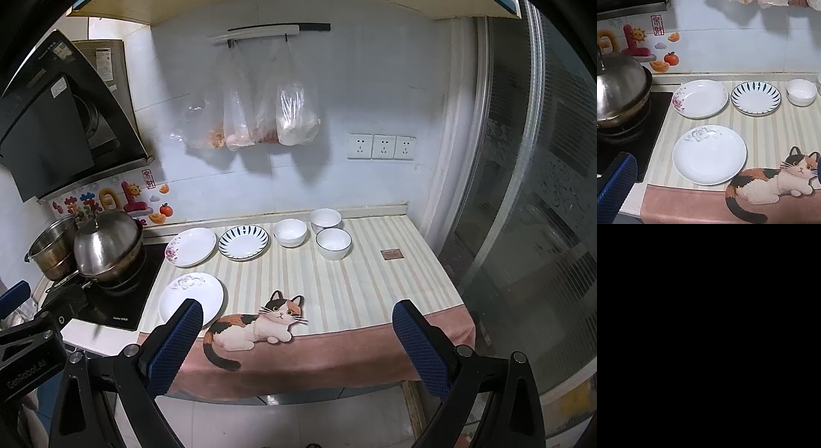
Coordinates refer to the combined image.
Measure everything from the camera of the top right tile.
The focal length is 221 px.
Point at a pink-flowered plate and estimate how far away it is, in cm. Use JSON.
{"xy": [700, 98], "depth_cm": 82.2}
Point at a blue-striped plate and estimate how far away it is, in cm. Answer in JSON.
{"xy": [755, 97], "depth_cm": 81.1}
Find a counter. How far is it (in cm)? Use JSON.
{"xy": [797, 132], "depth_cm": 66.7}
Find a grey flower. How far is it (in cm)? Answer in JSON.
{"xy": [709, 134], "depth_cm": 67.3}
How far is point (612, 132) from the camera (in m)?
0.617
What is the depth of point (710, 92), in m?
0.849
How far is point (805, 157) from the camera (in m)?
0.594
